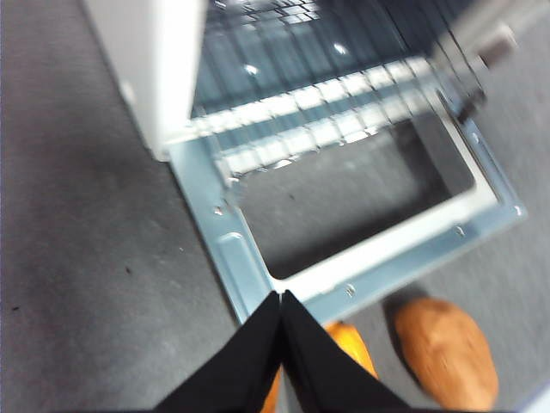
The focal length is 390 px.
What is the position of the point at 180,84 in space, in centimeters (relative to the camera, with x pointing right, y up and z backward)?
(-5.7, 6.8, -21.8)

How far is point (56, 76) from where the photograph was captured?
12.68 inches

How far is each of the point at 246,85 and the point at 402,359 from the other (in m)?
0.28

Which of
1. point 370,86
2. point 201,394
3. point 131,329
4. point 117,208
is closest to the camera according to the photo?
point 201,394

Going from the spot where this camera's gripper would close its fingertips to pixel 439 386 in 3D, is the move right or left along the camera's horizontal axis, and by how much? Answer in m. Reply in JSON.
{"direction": "right", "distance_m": 0.117}

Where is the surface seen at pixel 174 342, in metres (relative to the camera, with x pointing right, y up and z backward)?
(-0.078, -0.099, -0.286)

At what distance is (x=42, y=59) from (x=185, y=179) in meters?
0.17

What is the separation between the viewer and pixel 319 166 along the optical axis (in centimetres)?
37.2

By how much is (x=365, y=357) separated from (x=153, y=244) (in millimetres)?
182

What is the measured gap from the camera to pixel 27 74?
1.035 ft

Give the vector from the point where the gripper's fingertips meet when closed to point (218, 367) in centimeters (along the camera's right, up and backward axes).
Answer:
(-1.4, -0.3, 4.3)

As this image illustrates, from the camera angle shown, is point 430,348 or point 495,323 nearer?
point 430,348

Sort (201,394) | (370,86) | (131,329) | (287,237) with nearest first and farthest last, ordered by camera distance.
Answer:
(201,394)
(131,329)
(287,237)
(370,86)

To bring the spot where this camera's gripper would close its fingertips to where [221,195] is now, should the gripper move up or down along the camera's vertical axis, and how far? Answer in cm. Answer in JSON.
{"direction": "up", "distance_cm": 3.8}

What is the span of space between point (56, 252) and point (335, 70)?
0.30 metres

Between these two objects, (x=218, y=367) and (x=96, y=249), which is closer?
(x=218, y=367)

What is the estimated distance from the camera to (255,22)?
1.258ft

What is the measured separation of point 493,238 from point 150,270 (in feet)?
1.12

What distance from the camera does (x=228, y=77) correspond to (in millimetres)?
357

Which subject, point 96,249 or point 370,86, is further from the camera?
point 370,86

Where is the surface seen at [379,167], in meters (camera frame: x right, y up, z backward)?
(0.098, 0.040, -0.392)

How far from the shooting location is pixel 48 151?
30.2 centimetres

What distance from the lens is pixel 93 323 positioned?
27.4 centimetres

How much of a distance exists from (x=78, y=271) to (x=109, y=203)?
55mm

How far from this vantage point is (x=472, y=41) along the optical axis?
1.202 feet

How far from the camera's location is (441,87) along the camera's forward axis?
0.43m

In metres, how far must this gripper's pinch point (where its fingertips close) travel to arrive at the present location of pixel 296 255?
0.21
